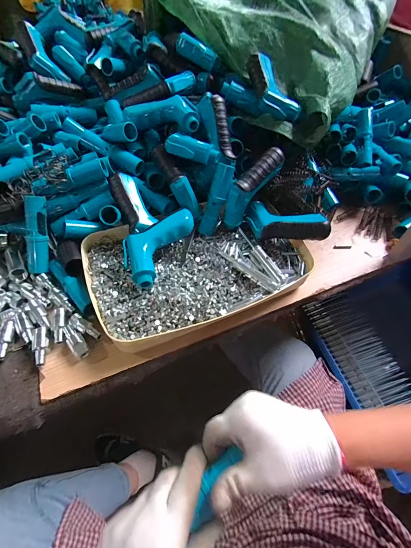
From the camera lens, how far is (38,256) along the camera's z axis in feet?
1.475

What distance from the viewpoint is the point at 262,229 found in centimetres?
44.6

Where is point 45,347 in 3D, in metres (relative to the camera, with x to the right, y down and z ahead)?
(-0.219, 0.101, 0.382)

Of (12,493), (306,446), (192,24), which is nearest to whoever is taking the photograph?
(306,446)

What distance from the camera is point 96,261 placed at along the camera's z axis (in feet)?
1.451

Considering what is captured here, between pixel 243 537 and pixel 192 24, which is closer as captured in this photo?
pixel 243 537

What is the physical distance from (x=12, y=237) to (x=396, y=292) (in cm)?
89.9

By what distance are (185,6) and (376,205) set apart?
52.5cm

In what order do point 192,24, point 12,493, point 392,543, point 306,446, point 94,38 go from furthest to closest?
1. point 94,38
2. point 192,24
3. point 12,493
4. point 392,543
5. point 306,446

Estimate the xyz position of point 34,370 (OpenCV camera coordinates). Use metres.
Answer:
(-0.235, 0.132, 0.382)

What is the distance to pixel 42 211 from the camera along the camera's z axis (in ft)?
1.421

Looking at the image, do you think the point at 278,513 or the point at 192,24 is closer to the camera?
the point at 278,513

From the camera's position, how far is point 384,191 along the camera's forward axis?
0.565 meters

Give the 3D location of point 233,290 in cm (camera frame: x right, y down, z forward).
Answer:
(4.2, 2.4, 41.8)

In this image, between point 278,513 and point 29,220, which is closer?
point 278,513

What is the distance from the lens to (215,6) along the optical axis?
54.7 centimetres

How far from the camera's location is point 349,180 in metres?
0.560

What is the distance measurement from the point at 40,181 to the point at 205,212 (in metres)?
0.264

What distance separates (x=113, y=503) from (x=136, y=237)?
53.9 cm

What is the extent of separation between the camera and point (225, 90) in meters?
0.500

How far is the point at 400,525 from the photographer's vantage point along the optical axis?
0.372 m

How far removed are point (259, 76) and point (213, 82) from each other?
0.096 m

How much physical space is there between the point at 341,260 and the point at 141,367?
392 mm
